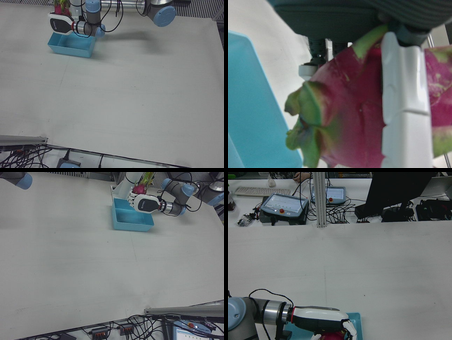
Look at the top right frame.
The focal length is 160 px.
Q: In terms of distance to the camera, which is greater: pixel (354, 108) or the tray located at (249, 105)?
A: the tray located at (249, 105)
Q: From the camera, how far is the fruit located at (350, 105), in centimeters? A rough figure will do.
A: 8 centimeters
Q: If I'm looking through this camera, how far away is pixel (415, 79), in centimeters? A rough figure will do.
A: 7 centimeters
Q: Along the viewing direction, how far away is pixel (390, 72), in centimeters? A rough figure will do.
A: 7 centimeters
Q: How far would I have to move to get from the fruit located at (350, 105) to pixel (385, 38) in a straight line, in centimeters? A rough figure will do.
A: 4 centimeters
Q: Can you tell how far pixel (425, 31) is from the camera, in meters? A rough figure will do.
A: 0.07 meters
